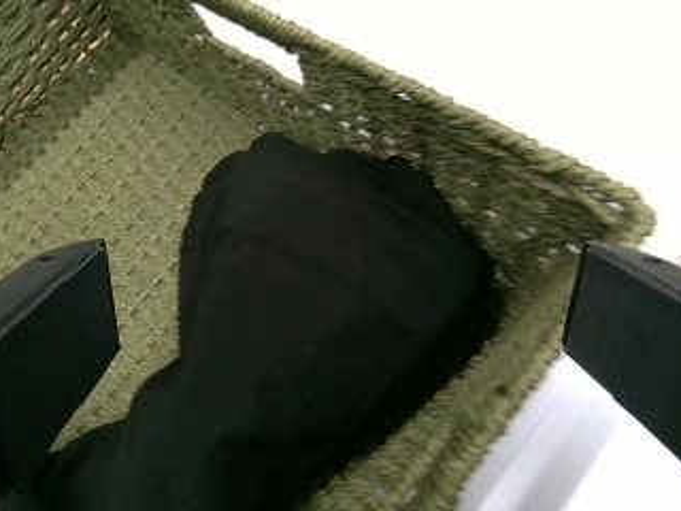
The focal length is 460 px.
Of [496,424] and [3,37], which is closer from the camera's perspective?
[496,424]

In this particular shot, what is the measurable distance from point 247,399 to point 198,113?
0.219m

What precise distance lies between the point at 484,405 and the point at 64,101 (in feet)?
1.174

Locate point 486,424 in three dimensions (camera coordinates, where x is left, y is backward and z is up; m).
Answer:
(-0.041, -0.134, -0.048)

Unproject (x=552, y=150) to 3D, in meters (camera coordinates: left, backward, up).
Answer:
(-0.068, -0.155, 0.034)

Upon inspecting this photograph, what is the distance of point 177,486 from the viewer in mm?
171

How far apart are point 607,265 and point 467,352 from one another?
6.40 inches

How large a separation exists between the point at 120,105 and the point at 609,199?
1.047ft

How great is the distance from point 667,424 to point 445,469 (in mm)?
70

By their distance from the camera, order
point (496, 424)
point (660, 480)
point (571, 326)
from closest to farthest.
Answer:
1. point (571, 326)
2. point (496, 424)
3. point (660, 480)

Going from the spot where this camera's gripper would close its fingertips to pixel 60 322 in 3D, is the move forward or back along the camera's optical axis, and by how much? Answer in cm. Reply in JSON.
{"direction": "back", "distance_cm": 4.0}

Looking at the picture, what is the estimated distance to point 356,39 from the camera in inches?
13.13

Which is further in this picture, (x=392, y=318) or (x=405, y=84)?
(x=392, y=318)

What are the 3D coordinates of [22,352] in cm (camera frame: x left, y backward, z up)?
(4.5, -6.2, -1.4)

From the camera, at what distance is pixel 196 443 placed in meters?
0.174

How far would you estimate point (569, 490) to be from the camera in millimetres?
230

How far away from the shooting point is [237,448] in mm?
177

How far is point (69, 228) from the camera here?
0.992ft

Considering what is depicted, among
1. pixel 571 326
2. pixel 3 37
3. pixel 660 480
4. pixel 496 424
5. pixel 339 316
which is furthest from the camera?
pixel 3 37

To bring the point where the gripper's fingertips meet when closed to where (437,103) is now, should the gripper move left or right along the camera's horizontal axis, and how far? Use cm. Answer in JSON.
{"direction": "right", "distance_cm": 3.2}

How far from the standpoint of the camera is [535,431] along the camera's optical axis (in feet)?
0.788

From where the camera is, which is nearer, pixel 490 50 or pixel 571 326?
pixel 571 326

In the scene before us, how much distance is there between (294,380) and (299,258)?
0.051 metres

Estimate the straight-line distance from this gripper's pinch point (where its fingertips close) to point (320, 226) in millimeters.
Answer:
96

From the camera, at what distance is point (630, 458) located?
232 millimetres

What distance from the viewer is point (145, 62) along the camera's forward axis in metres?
0.339

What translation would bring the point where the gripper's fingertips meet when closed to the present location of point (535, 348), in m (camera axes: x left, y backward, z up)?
(-0.056, -0.031, -0.026)
